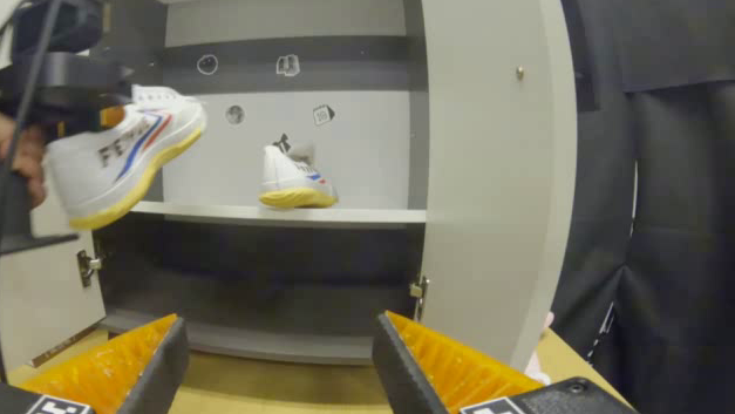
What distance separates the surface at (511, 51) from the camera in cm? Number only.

20

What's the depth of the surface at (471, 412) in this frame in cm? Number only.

8

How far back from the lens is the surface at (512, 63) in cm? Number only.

21

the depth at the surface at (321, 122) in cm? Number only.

67

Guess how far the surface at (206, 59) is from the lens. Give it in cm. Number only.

64

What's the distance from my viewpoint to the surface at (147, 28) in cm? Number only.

54

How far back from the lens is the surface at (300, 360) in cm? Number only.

44

